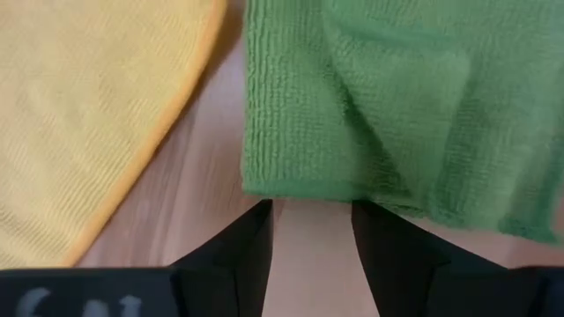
Question: quick q: point (315, 150) under 8 inches from the cam?
Answer: yep

Question: Point (137, 35) is how far from the camera (inches)? A rough figure will do. Number only.
Answer: 4

Question: Does the gap between the lens and the green hem at (353, 190) exceed 2 inches?
Answer: yep

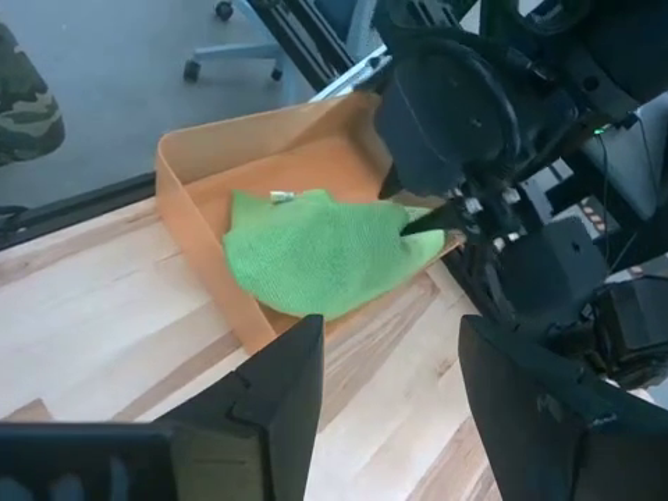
Question: quick q: point (496, 404) under 8 inches from the cam?
Answer: yep

Question: The orange tray at (203, 159) is how far from the camera (inches)? A rough figure will do. Number only.
Answer: 15

Question: Does the gap between the lens and the green towel at (313, 251) exceed 20 inches?
Answer: nope

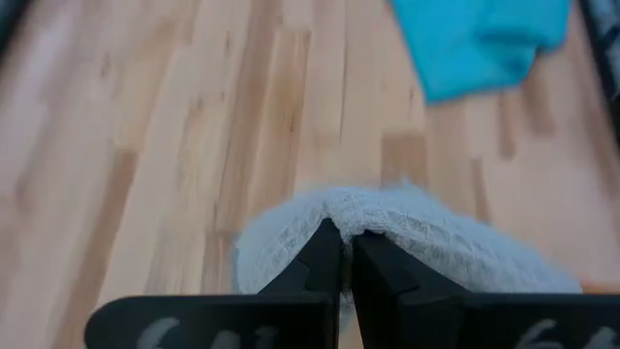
Question: quick q: point (51, 94) under 6 inches from the cam?
Answer: nope

Question: Point (592, 68) is how far from the camera (inches)? A rough figure will do. Number only.
Answer: 14

Question: Does the gap between the lens and point (70, 125) exceed 30 inches?
Answer: nope

